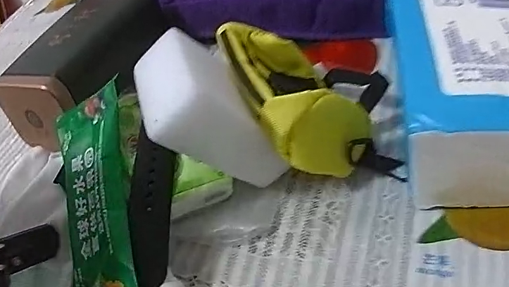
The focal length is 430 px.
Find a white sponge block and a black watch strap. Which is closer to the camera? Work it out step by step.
White sponge block: pixel (193, 108), depth ≈ 16.4 cm
Black watch strap: pixel (154, 166), depth ≈ 20.1 cm
Comparison: 16.4 < 20.1
Answer: white sponge block
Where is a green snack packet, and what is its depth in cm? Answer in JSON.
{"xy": [96, 166], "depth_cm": 19.6}
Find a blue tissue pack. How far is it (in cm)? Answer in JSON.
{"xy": [494, 112], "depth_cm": 16.9}
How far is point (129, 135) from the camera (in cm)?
21.0
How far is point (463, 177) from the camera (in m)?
0.187
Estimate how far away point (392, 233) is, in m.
0.202
